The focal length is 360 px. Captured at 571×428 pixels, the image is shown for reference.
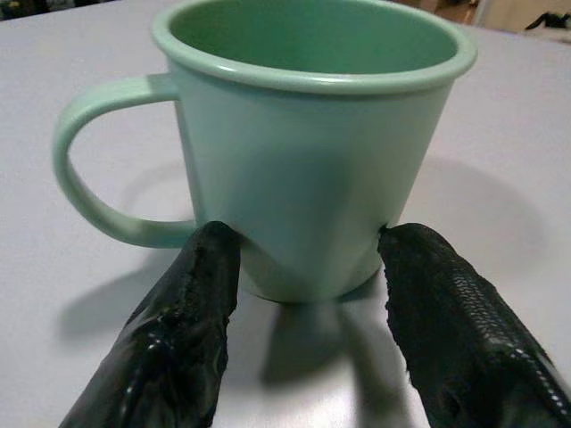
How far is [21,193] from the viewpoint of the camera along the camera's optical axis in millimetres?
163

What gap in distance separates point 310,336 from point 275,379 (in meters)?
0.018

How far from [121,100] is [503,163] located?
0.625ft

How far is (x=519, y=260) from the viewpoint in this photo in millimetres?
144

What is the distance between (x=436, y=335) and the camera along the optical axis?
0.068 m

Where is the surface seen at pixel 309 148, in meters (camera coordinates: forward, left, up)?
(0.069, -0.005, 0.012)

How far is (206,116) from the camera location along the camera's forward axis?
0.250 ft

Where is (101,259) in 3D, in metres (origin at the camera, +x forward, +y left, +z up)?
(0.138, 0.070, -0.019)

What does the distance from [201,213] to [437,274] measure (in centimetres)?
6.5

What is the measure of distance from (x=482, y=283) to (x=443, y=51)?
0.231ft

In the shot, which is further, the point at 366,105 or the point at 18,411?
the point at 18,411

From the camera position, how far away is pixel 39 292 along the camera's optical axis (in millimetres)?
128

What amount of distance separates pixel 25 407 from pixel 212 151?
3.52 inches

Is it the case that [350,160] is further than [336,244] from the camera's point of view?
No

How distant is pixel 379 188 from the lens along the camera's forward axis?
96 millimetres

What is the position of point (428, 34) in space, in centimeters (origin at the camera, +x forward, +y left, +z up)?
(10.5, -4.2, 5.2)

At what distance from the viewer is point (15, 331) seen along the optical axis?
11.7 centimetres

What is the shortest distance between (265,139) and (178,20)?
0.049m

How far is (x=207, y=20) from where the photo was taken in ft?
0.343

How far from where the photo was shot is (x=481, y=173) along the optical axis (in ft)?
0.617

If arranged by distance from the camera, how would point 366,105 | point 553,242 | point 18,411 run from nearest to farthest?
point 366,105, point 18,411, point 553,242

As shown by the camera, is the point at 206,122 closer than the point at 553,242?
Yes

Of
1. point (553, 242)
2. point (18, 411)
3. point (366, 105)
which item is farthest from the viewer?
point (553, 242)
